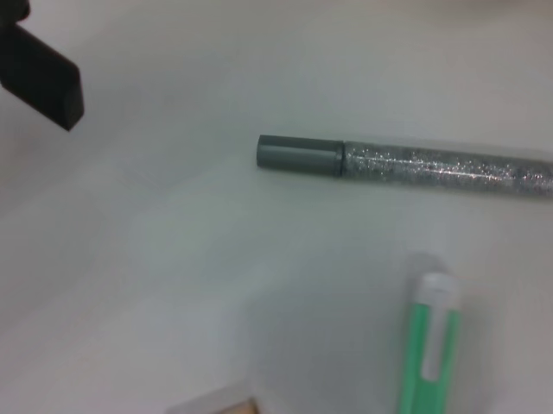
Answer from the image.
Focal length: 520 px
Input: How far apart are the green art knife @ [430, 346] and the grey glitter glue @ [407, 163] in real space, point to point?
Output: 6.6 cm.
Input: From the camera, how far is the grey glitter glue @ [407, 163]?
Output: 19.1 cm.
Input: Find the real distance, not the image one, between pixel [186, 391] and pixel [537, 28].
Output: 19.7 cm.
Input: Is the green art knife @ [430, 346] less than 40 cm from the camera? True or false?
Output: True.
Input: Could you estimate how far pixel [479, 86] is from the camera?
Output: 20.9 cm.
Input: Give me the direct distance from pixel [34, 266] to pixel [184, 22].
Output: 11.5 cm.
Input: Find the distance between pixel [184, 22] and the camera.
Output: 21.9 cm.
